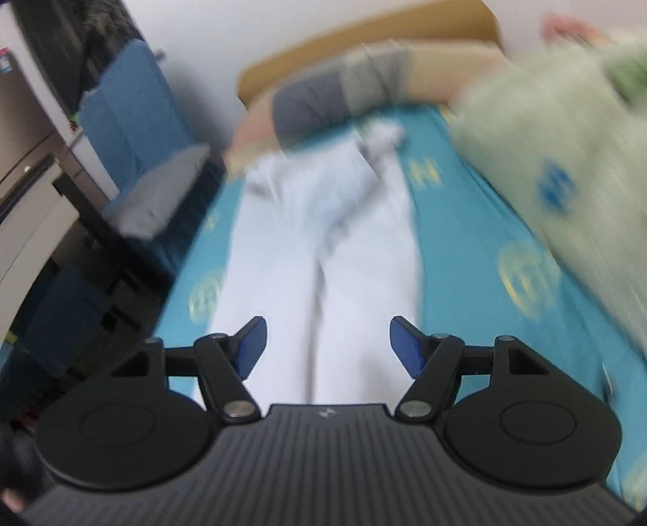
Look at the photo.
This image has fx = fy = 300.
The depth of the point at <440, 390> is 6.3 cm.
The z-distance from the camera to the point at <333, 383> is 22.9 cm.
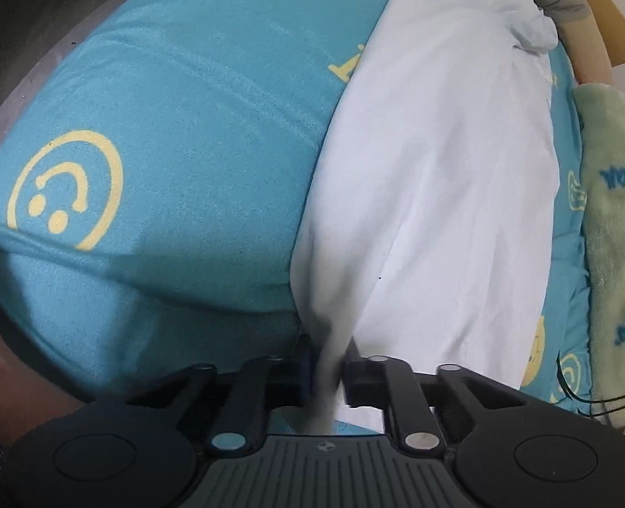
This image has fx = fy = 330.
The depth of the point at <244, 302> is 16.2 cm.
The z-distance from the camera to the point at <105, 368> is 13.2 cm.
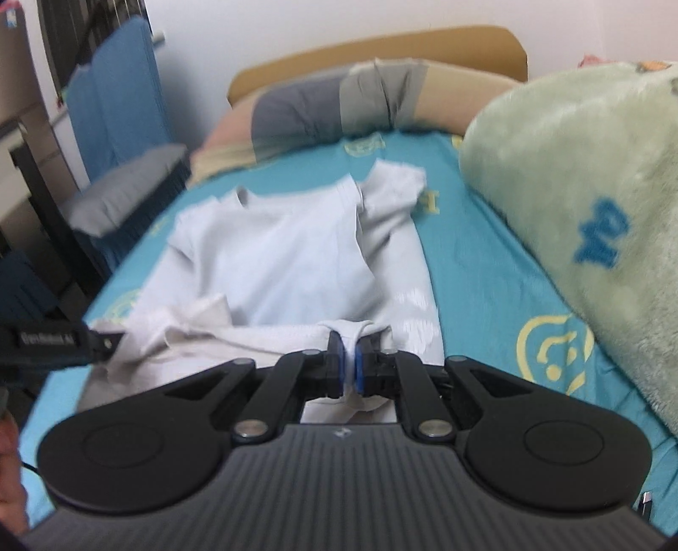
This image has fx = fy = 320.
The depth of the point at <135, 65> is 66.1 cm.
The z-distance from the camera to the point at <530, 129> is 20.2 cm.
